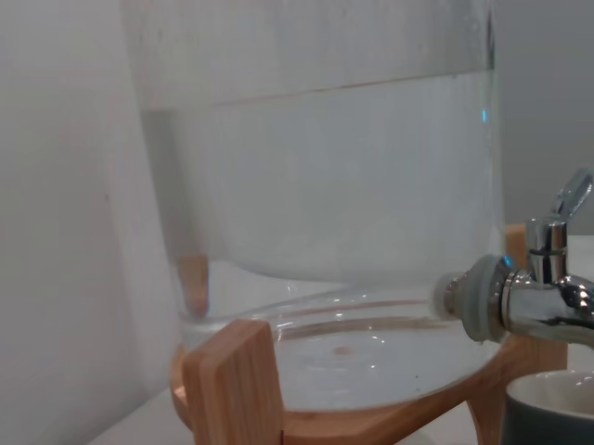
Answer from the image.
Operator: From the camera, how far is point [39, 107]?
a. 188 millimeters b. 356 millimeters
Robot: b
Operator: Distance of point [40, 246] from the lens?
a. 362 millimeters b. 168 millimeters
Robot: a
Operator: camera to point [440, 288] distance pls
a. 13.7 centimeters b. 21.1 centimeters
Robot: b
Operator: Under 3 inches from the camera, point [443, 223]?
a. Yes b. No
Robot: b
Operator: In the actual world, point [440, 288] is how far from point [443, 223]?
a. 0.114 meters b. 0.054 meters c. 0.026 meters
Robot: c
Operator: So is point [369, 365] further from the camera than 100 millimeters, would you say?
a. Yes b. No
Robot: a
